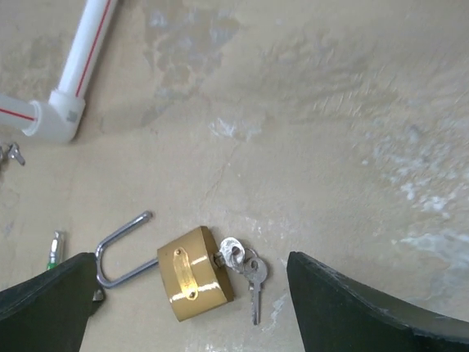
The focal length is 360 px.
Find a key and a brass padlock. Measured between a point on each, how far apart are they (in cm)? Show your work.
Key: at (256, 268), depth ≈ 24.0 cm
Brass padlock: at (199, 290), depth ≈ 24.7 cm
Difference in the image plane ≈ 4.2 cm
Depth difference = 24.7 − 24.0 = 0.7 cm
Straight-line distance = √(difference in the image plane² + depth difference²) = √(4.2² + 0.7²) = 4.3 cm
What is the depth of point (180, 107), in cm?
29.4
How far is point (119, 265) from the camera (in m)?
0.31
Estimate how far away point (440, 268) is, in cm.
18.3
